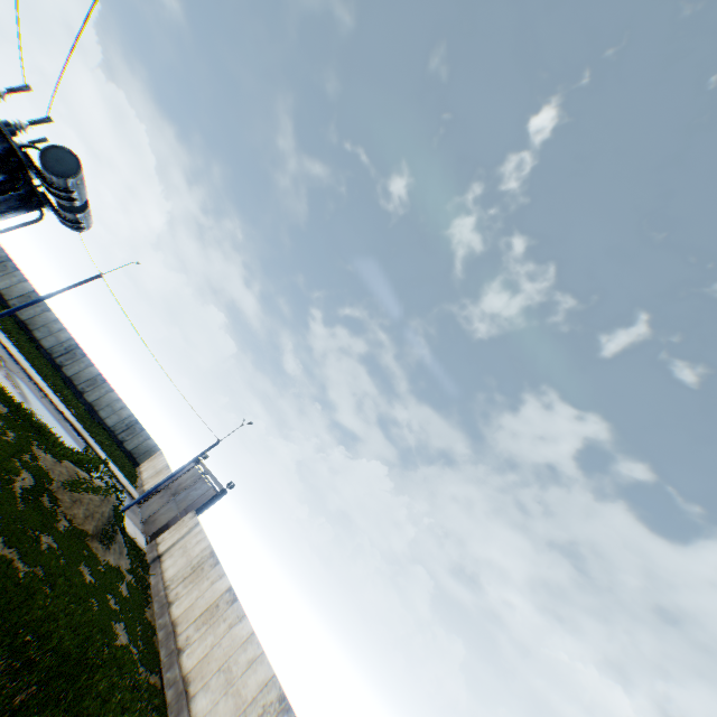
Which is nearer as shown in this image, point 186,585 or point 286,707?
point 286,707

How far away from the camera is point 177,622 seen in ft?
56.7

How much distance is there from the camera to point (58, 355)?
4059cm

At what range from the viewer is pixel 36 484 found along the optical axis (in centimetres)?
1537

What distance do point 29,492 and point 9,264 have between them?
3740 centimetres

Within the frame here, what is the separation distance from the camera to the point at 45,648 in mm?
9469

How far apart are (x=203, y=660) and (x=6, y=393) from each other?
626 inches

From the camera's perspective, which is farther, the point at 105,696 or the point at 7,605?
the point at 105,696

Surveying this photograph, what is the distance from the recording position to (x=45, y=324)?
40.0 m

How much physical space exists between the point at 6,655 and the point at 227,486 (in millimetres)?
20079

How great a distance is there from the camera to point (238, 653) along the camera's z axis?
1419 centimetres

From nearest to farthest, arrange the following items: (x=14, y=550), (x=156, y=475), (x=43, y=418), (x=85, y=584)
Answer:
(x=14, y=550) → (x=85, y=584) → (x=43, y=418) → (x=156, y=475)

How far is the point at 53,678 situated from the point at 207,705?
613cm

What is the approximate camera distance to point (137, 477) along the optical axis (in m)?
39.7

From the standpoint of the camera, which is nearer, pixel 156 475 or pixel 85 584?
pixel 85 584

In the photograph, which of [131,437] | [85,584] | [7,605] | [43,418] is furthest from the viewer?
[131,437]

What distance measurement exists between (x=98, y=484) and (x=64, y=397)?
69.9 feet

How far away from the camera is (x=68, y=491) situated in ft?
57.6

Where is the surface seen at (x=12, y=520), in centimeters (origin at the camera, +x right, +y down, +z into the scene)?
(-1190, 557, 1234)

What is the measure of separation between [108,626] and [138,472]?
1297 inches

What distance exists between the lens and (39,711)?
8117 millimetres

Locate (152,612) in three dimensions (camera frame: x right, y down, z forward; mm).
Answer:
(-10895, 13448, 19000)

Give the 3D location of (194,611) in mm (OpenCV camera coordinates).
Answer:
(-7976, 12277, 17422)
